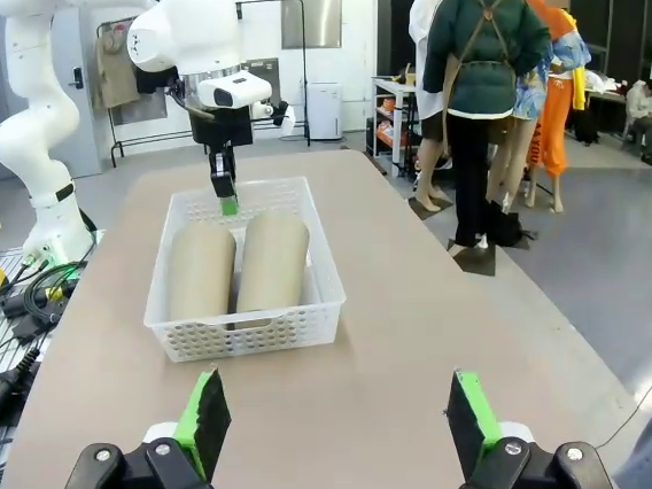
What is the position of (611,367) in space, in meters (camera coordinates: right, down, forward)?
(1.191, 0.505, 1.404)

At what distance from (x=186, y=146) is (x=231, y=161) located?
373.5 cm

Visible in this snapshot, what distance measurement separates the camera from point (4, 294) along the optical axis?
73.1 cm

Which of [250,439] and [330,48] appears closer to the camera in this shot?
[250,439]

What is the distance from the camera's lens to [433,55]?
180.7 cm

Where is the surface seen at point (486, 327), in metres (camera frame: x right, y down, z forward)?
(0.197, 0.102, 0.481)

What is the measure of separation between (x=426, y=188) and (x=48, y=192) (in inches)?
87.94

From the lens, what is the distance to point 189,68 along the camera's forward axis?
0.48 metres

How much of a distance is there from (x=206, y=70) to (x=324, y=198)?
0.39 metres

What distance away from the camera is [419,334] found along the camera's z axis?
0.48m

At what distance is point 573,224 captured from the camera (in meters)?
2.47

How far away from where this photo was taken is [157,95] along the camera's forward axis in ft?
12.02

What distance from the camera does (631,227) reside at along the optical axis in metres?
2.43

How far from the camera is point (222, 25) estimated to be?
0.46 meters

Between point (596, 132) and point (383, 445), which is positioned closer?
point (383, 445)

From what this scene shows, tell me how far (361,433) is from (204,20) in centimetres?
49.7

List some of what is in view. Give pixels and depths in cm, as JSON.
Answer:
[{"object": "basket", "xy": [243, 319], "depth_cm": 40.3}]

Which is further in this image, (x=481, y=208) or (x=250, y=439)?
(x=481, y=208)
